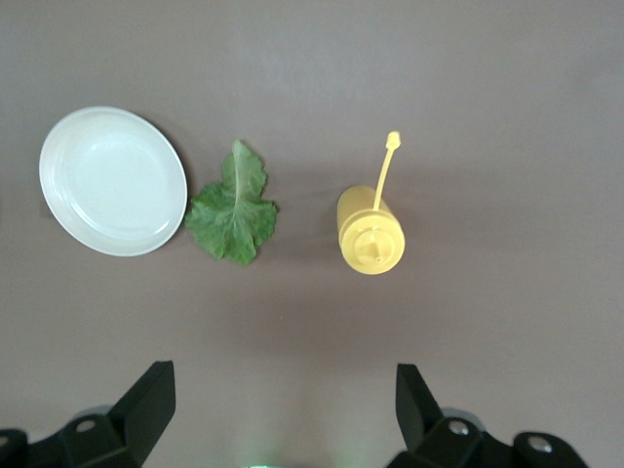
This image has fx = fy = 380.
Prompt: If the cream-white plate seen at (111,175) were knocked straight sideways toward the closer of the photo's left and right edges, which edge would it head for, right or left?
Response: left

Prompt: If the cream-white plate seen at (111,175) gets towed away from the middle of the image, which side goes last, right or left?
Response: right

